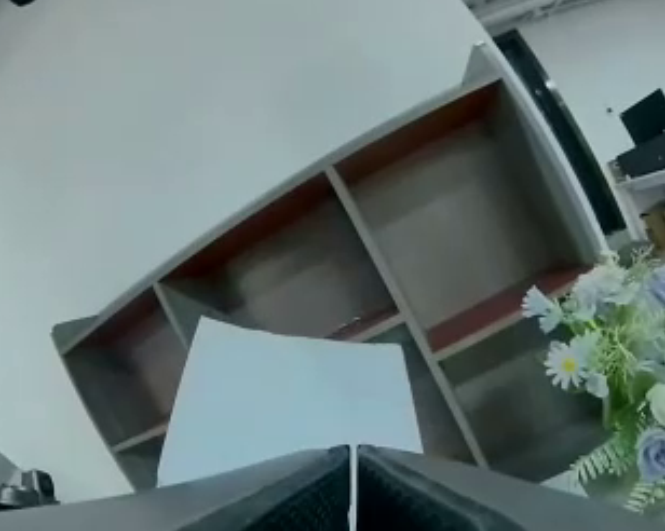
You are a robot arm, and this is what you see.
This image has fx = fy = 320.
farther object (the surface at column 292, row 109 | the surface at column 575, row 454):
the surface at column 292, row 109
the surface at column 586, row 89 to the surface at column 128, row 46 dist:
396.1 cm
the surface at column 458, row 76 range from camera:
49.5 cm
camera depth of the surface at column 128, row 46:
63.1 cm
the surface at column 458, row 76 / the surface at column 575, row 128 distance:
342.9 cm
